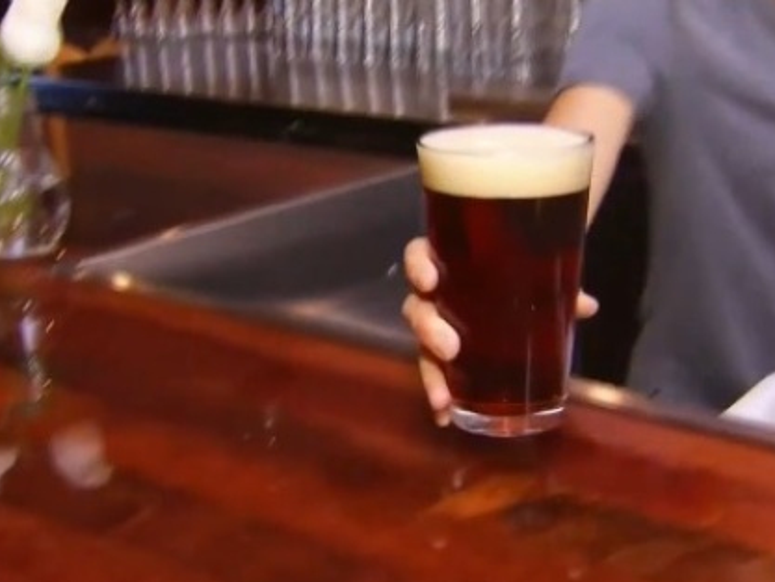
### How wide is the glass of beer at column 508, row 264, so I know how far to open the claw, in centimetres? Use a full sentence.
The true width of the glass of beer at column 508, row 264 is 7.4 centimetres.

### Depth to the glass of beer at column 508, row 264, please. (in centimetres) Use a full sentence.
The glass of beer at column 508, row 264 has a depth from the camera of 131.8 centimetres.

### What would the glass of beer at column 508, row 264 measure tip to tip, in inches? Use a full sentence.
At its longest, the glass of beer at column 508, row 264 measures roughly 6.3 inches.

